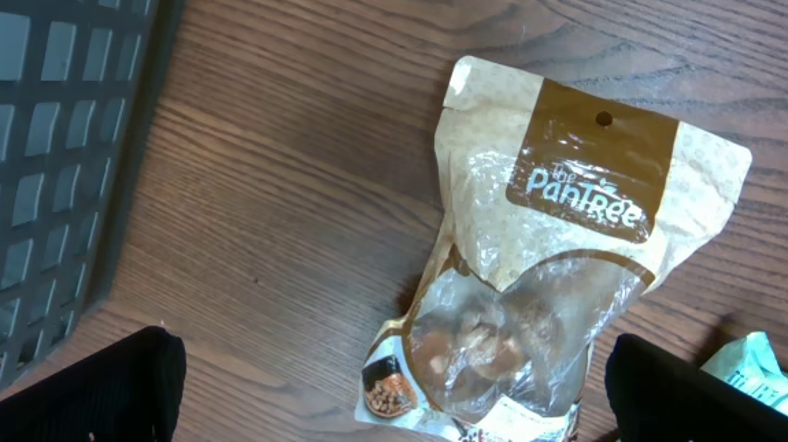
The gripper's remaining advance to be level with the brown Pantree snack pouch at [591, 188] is 12.2 centimeters.
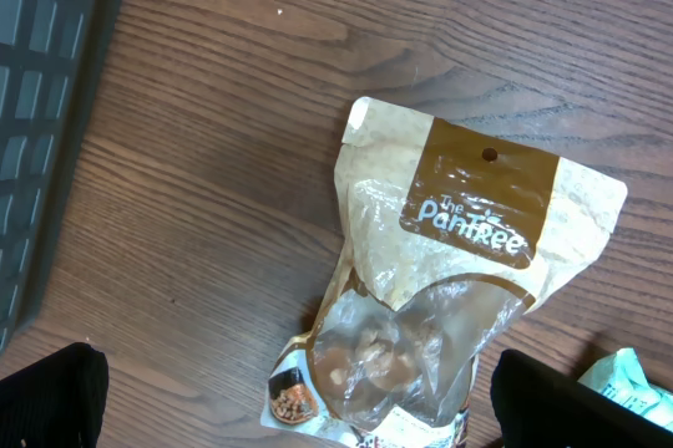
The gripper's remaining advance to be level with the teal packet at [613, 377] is 9.4 centimeters.
